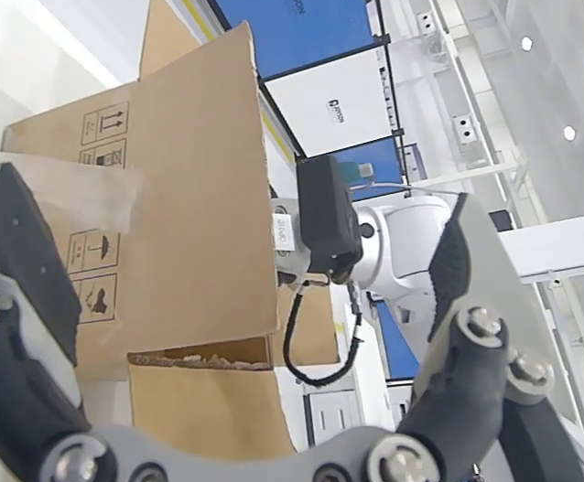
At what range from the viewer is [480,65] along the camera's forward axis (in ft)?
21.716

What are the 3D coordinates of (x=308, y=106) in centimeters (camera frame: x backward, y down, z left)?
(-371.3, -116.3, -14.8)

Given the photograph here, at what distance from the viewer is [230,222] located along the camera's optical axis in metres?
0.274

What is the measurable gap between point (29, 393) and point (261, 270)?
0.194m

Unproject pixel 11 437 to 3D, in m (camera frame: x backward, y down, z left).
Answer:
(-0.062, 0.029, 0.040)

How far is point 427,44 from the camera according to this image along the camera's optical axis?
6.212 m

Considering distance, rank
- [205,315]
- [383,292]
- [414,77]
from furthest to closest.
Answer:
1. [414,77]
2. [383,292]
3. [205,315]

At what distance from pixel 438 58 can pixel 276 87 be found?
381.2cm

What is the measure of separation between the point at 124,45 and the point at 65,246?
1.737 metres

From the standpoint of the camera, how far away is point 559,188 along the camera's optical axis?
613.7 centimetres

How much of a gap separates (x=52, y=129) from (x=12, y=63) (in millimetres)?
120

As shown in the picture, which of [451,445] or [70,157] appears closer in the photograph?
[451,445]

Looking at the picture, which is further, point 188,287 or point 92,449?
point 188,287

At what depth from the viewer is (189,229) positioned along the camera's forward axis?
287mm

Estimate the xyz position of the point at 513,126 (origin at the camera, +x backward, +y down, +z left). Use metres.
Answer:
(-6.393, -1.640, -3.163)

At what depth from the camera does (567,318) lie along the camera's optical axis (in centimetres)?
662.6

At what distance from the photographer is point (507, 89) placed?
21.016ft

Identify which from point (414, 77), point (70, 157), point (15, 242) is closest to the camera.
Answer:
point (15, 242)

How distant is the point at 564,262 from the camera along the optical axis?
17.237 ft

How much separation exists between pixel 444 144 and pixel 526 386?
6697 mm

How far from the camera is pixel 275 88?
3453 mm

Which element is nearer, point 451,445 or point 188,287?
point 451,445
